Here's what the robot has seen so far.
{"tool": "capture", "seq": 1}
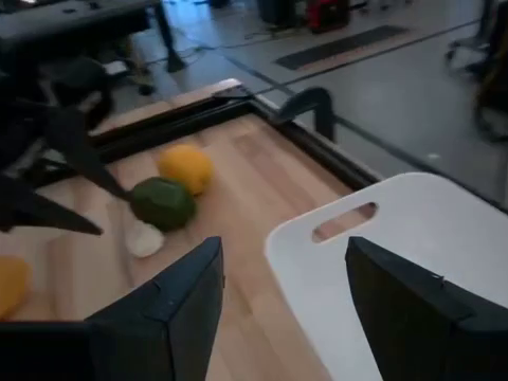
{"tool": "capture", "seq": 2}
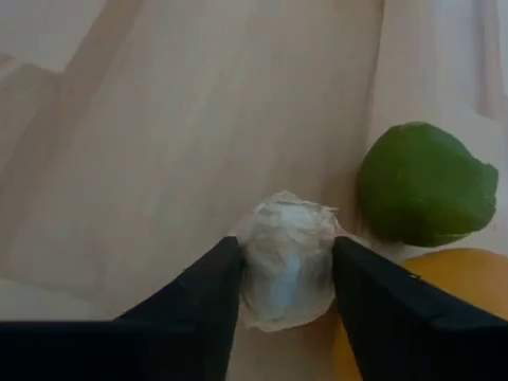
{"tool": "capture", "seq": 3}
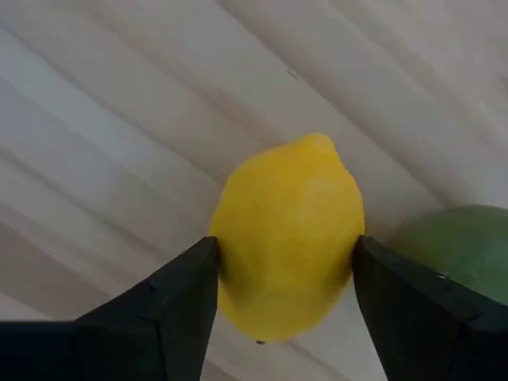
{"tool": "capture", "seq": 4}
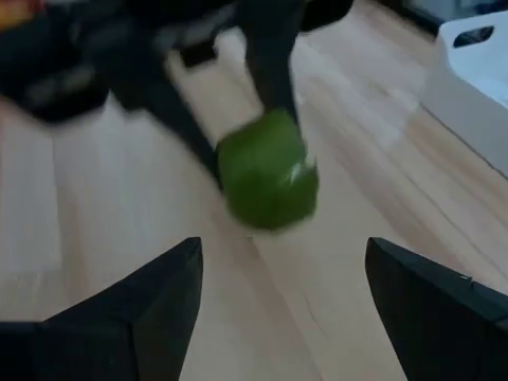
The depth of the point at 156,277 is 76 millimetres.
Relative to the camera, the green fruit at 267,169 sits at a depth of 135 millimetres.
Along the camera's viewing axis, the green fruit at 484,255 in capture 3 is 101 millimetres out.
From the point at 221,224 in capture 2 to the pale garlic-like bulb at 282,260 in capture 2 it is 42 millimetres.
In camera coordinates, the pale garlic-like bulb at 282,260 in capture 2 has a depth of 99 millimetres.
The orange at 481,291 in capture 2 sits 100 millimetres from the camera.
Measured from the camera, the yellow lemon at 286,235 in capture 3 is 94 millimetres away.
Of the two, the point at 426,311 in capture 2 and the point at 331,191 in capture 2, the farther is the point at 331,191 in capture 2.
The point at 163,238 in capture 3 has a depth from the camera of 130 millimetres.
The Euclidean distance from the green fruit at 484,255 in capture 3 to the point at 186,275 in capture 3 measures 87 millimetres.
